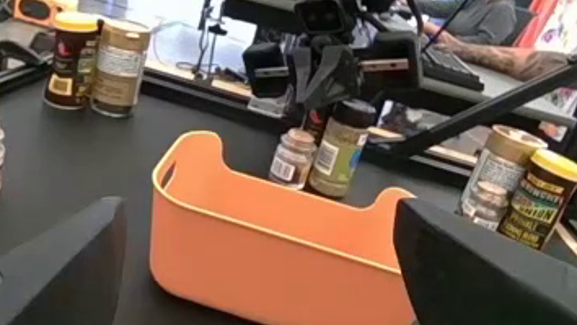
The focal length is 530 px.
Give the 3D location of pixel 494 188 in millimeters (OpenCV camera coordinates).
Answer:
(219, 27, 610)

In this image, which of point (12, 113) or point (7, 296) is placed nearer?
point (7, 296)

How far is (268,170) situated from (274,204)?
160 millimetres

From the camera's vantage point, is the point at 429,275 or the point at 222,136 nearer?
the point at 429,275

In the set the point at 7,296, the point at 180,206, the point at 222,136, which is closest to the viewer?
the point at 7,296

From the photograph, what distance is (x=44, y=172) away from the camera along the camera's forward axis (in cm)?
46.1

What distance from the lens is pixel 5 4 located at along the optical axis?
397.8 cm

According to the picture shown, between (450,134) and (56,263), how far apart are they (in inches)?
28.66

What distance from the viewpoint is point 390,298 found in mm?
332

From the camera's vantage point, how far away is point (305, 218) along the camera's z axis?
46.8 centimetres

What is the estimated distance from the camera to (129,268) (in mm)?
378

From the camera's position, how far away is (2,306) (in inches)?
2.36

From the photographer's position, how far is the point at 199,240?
0.330 m

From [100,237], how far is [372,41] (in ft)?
1.612

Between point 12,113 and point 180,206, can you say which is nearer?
point 180,206

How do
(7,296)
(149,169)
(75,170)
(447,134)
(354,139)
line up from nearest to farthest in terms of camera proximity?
(7,296), (75,170), (149,169), (354,139), (447,134)

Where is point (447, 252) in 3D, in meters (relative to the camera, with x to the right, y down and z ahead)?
(0.025, 0.014, 0.091)

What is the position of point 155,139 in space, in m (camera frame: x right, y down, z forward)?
(-0.156, -0.027, 0.604)

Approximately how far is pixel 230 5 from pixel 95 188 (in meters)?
0.742

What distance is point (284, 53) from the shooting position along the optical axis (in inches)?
23.17

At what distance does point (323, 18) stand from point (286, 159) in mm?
152

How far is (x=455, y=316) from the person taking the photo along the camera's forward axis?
9.0 cm

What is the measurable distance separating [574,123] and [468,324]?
2.495ft
